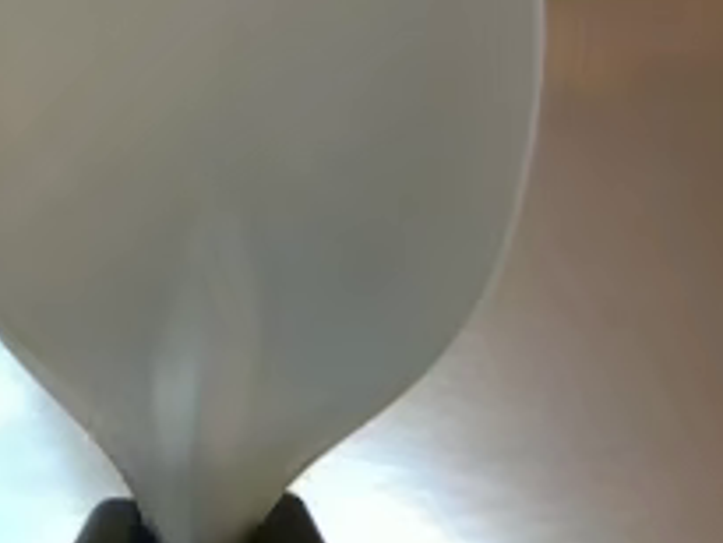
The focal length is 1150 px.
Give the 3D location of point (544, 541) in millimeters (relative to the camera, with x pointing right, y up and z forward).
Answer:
(36, -54, 246)

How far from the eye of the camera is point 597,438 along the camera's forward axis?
241 mm

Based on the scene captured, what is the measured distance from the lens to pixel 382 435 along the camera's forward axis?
0.793 feet

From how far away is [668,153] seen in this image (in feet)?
0.75

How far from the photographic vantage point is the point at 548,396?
0.785ft

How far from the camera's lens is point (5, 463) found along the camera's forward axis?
0.789ft

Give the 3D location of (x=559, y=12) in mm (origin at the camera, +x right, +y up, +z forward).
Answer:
(37, 50, 222)

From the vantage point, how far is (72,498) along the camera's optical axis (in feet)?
0.80

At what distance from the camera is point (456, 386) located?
0.24m

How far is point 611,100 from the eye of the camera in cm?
22.6

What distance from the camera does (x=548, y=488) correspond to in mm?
244

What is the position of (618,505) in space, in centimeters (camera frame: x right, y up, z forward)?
(5.0, -4.6, 24.4)
